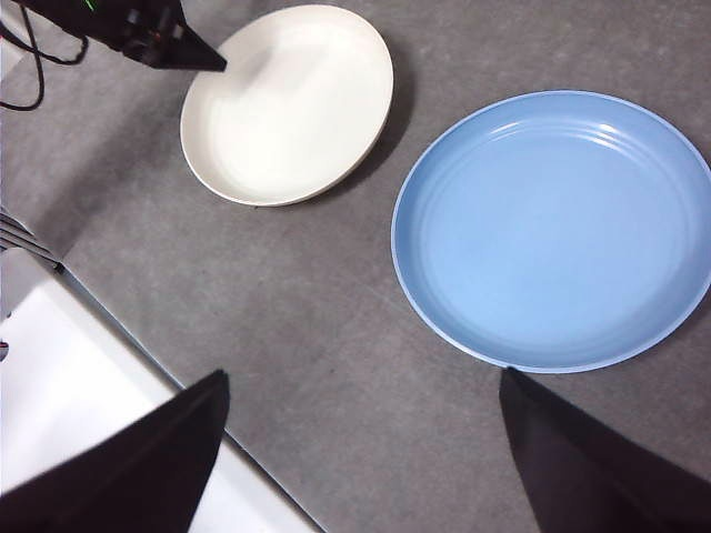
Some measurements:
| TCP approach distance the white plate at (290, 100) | 38.5 cm |
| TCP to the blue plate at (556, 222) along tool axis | 22.5 cm |
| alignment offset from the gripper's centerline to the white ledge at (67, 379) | left by 25.4 cm, down by 17.5 cm |
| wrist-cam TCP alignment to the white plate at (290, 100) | left by 6.8 cm, up by 4.6 cm |
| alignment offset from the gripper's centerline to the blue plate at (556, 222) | right by 13.0 cm, down by 2.5 cm |
